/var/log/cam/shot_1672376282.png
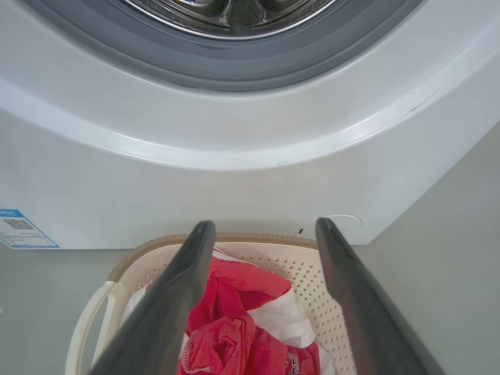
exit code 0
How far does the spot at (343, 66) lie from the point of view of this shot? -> About 8 in
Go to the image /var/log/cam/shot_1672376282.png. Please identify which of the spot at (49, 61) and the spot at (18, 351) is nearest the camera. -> The spot at (49, 61)
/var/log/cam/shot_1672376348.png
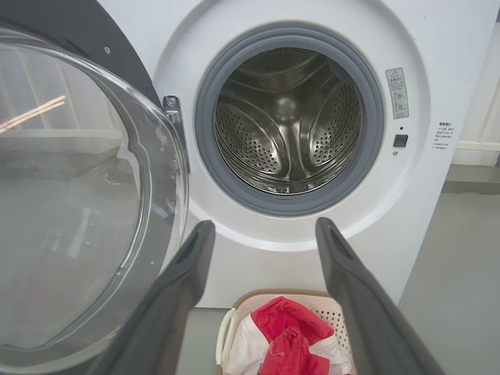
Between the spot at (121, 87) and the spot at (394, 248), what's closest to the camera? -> The spot at (121, 87)
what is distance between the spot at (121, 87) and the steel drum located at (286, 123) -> About 11 in
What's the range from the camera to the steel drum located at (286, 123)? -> About 18 in
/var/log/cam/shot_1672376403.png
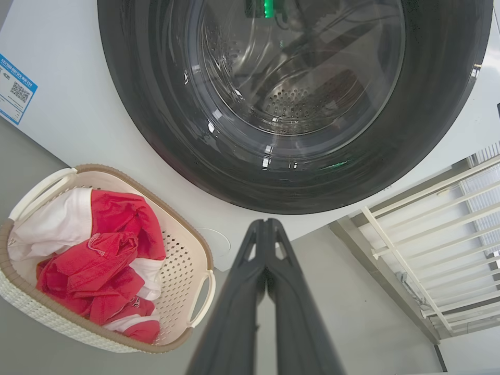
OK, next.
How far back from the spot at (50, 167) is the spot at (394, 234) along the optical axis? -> About 48 in
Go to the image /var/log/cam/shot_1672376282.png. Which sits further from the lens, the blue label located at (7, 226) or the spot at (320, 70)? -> The blue label located at (7, 226)
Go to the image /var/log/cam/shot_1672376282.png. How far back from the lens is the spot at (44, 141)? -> About 9 in
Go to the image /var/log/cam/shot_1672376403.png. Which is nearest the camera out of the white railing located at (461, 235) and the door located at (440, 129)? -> The door
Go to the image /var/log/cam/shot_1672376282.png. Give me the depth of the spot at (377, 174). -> About 12 in
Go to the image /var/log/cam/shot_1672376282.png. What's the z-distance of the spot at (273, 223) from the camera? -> About 15 in
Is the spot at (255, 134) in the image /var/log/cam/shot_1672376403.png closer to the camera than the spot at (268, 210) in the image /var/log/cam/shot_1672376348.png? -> Yes
